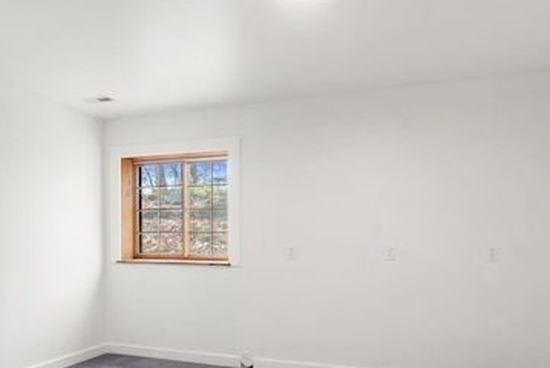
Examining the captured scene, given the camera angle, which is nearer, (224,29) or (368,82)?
(224,29)

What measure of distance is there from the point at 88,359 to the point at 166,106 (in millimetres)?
2468

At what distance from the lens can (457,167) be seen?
379 cm

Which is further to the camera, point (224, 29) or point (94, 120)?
point (94, 120)

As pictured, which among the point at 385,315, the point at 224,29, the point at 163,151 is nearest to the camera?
the point at 224,29

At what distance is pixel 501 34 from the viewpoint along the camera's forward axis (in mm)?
2980

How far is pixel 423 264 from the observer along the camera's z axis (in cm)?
377

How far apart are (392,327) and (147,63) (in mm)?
2694

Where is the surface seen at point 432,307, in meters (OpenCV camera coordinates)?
(1.21, 0.96, 3.71)

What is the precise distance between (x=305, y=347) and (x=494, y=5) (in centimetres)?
279

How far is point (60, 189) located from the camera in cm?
417

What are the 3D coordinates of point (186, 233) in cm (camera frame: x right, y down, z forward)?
(-87, 49, 460)

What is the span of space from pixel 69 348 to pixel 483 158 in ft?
12.5

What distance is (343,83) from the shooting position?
12.6 feet

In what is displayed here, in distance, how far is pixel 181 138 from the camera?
452cm

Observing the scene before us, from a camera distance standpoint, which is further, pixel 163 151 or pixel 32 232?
pixel 163 151

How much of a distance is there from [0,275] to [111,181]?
1.48 metres

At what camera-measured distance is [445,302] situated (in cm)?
369

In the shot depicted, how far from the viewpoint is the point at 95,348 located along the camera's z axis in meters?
4.41

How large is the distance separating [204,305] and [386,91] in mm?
2421

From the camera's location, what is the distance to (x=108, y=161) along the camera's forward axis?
15.6 feet

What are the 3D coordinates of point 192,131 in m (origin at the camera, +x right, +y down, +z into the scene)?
(-0.78, -0.48, 4.50)

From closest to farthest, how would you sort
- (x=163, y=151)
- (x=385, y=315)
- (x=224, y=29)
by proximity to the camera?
(x=224, y=29) → (x=385, y=315) → (x=163, y=151)
